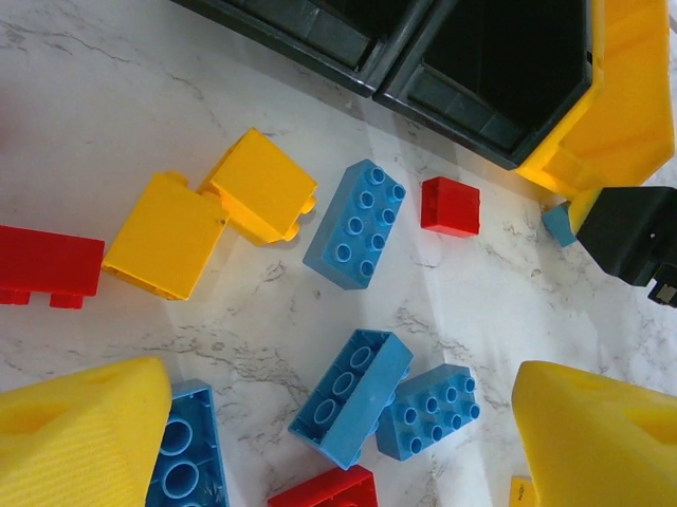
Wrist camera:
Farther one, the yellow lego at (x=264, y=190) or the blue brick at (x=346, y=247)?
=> blue brick
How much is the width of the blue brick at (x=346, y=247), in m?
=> 0.035
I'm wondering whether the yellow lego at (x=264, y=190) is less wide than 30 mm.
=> no
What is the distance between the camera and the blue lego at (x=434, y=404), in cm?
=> 22.6
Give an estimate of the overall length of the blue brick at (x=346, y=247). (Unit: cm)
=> 6.5
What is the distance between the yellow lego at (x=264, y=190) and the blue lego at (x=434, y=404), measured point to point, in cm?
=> 14.7
